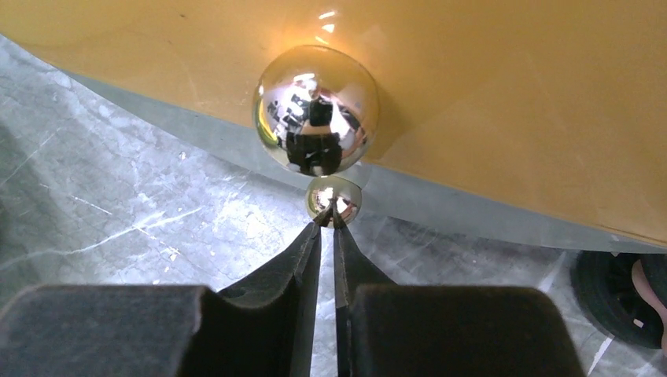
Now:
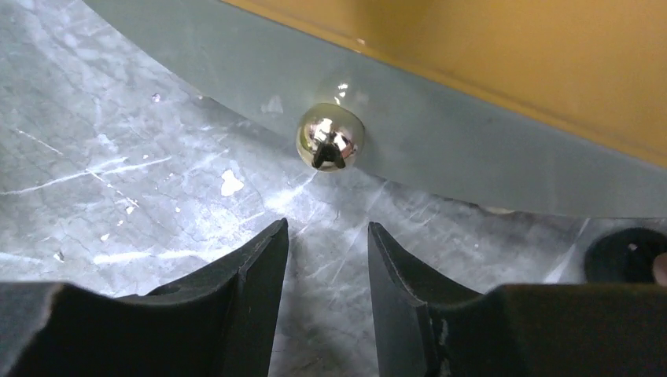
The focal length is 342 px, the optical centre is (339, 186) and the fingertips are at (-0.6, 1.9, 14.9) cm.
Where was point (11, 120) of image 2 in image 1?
[67, 189]
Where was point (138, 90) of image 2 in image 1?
[166, 150]
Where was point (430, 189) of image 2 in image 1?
[427, 221]
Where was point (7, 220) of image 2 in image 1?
[76, 275]
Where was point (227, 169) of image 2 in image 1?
[250, 213]
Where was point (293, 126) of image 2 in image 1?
[301, 182]
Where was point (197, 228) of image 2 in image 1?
[230, 268]
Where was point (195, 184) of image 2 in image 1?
[224, 229]
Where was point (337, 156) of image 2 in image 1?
[337, 218]
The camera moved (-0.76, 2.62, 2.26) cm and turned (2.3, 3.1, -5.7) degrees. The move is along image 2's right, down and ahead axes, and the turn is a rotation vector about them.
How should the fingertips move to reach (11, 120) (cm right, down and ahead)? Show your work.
Same point in image 1: (67, 189)
Lens distortion: small
With the camera's turn undone = (67, 189) rotated by (-2.3, -3.1, 5.7) degrees = (36, 174)
Disparity in y = 174 - 120 = 54 px
Pixels from centre = 174 - 186 = -12 px
Depth = (focal length * move down - pixels from centre * move ahead) / disparity = (342 * 2.62 - (-12) * 2.26) / 54 = (896.04 - (-27.12)) / 54 = 923.16 / 54 = 17.1 cm
Right of the camera ≈ -16.6 cm
Down from the camera ≈ -3.4 cm
Offset = (right, down, depth) - fingertips = (-16.6, -3.4, 17.1) - (-0.6, 1.9, 14.9) = (-16.0, -5.3, 2.2) cm
Between the fingers? no
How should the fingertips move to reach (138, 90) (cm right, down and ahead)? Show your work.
Same point in image 1: (166, 150)
Lens distortion: small
With the camera's turn undone = (166, 150) rotated by (-2.3, -3.1, 5.7) degrees = (147, 145)
Disparity in y = 145 - 90 = 55 px
Pixels from centre = 145 - 186 = -41 px
Depth = (focal length * move down - pixels from centre * move ahead) / disparity = (342 * 2.62 - (-41) * 2.26) / 55 = (896.04 - (-92.66)) / 55 = 988.7 / 55 = 18.0 cm
Right of the camera = (x - centre x) * depth / focal length = (138 - 339) * 18.0 / 342 = -10.6 cm
Down from the camera = (y - centre y) * depth / focal length = (90 - 186) * 18.0 / 342 = -5.1 cm
Offset = (right, down, depth) - fingertips = (-10.6, -5.1, 18.0) - (-0.6, 1.9, 14.9) = (-10.0, -7.0, 3.1) cm
Between the fingers? no
